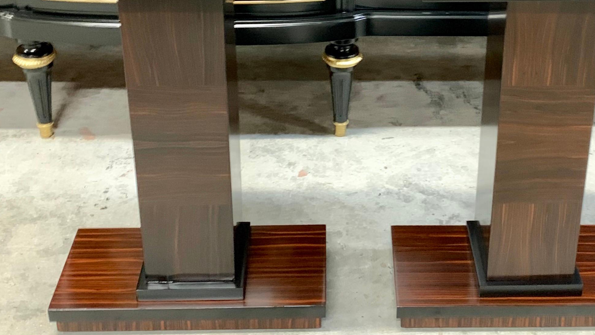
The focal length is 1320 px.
how long is the rectangular table base located at [121, 271] actually, not in the image
[m] Answer: 0.40 meters
What's the depth of the macassar ebony nightstand located at [171, 34] in this frame? [m] Answer: 1.81 meters
